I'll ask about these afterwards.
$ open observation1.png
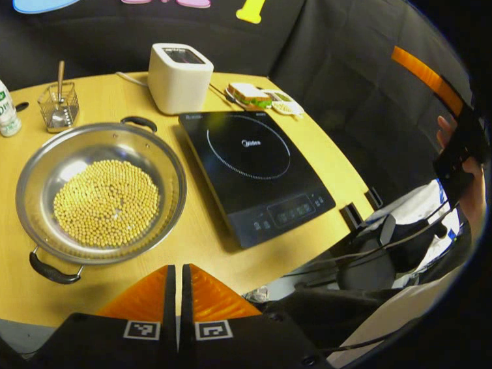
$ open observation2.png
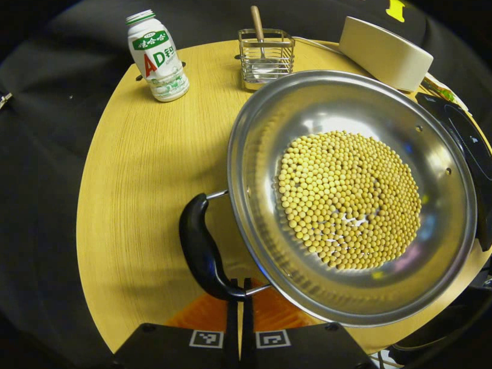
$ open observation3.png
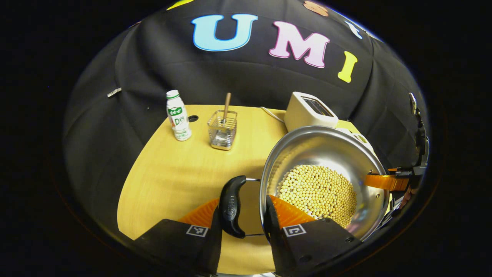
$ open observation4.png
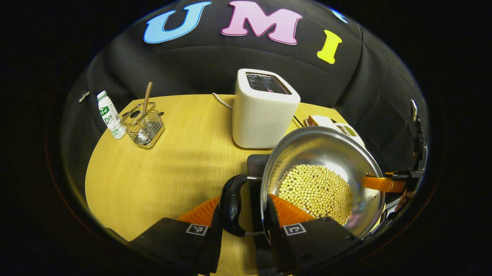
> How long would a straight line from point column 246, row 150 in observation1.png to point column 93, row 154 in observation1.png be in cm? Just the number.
29.6
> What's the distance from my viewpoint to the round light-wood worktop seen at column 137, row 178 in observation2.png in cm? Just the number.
21.3
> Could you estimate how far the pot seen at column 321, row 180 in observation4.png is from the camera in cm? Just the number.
20.1
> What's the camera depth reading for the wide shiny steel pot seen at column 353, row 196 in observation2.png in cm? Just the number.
18.1
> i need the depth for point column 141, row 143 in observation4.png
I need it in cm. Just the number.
25.2
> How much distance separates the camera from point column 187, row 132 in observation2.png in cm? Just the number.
24.5
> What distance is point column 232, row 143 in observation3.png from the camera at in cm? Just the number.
43.1
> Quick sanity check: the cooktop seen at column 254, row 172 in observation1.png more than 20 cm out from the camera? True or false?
true
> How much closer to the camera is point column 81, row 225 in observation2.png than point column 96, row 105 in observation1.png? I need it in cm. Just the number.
26.6
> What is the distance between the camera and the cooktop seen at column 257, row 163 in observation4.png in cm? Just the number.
21.5
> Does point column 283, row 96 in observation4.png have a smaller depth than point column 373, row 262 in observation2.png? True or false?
false
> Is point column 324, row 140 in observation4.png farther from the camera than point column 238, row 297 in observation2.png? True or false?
true
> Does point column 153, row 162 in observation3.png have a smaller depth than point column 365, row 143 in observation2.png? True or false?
false
